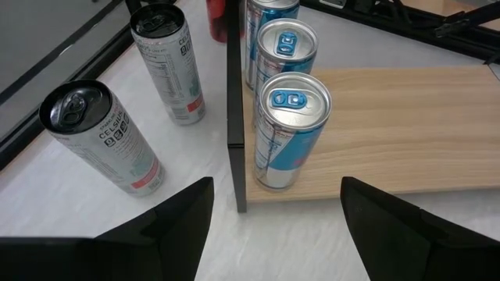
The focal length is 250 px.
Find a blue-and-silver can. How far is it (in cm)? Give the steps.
Location: (295, 100)
Endpoints: (257, 115), (314, 144)
Apparent size = √((314 − 257)² + (144 − 115)²) = 64 px
True size ≈ 5.0 cm
Depth = focal length × true size ÷ apparent size = 250 × 5.0 ÷ 64 = 19.5 cm
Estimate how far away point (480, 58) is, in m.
0.472
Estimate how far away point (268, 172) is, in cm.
24.3
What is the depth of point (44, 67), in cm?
160.2
